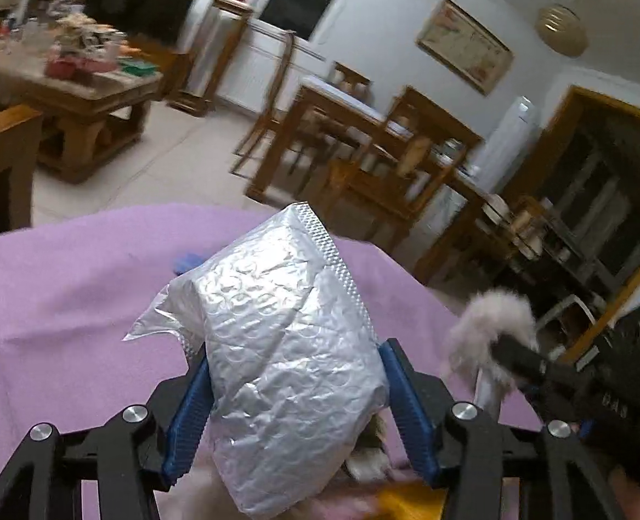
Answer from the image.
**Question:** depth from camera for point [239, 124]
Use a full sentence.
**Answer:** The range from the camera to point [239, 124] is 3.19 meters.

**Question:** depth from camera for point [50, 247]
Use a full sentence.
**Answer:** The range from the camera to point [50, 247] is 0.19 meters.

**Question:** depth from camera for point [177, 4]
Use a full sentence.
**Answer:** The range from the camera to point [177, 4] is 2.35 meters.

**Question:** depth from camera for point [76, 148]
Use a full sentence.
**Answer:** The range from the camera to point [76, 148] is 1.25 meters.

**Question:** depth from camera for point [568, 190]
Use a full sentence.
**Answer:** The range from the camera to point [568, 190] is 3.85 meters.

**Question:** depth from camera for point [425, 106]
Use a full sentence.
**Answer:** The range from the camera to point [425, 106] is 1.34 meters.

